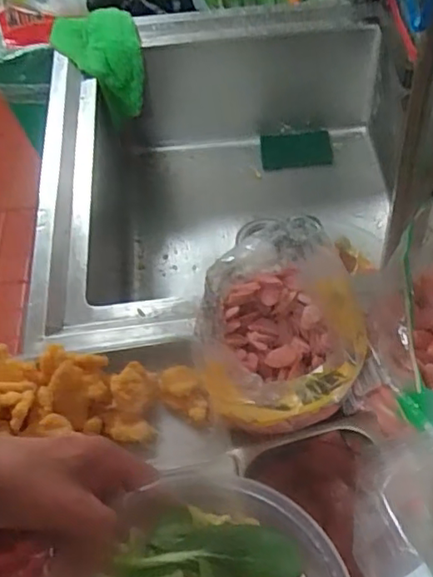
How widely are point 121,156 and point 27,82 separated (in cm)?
45.3

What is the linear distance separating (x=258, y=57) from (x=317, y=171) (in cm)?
25.8

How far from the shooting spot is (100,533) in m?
0.426

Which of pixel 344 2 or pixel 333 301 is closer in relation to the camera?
pixel 333 301

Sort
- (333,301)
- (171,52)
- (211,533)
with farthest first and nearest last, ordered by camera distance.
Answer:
(171,52)
(333,301)
(211,533)

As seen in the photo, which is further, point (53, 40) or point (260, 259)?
point (53, 40)

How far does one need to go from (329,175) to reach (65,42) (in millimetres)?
568

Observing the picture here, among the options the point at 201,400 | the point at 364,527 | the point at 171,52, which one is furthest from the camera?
the point at 171,52

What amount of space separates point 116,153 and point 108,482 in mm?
901

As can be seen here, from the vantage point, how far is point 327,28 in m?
1.121

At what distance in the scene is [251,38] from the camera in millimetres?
1132

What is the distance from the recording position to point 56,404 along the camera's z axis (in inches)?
27.61

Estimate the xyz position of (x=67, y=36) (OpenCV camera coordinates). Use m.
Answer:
(-0.258, -0.444, 1.115)

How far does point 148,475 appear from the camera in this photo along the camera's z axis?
18.36 inches

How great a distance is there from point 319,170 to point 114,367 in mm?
737

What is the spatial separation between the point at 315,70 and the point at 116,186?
468 millimetres

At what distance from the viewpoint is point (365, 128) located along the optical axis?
4.238 feet

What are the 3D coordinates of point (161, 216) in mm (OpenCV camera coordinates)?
(-116, -155, 1337)

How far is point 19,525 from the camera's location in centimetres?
42.2

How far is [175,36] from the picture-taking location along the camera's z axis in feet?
3.644

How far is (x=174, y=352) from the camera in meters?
0.731

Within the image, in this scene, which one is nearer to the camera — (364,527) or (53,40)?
(364,527)

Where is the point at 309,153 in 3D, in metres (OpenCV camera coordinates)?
(0.204, -0.291, 1.289)
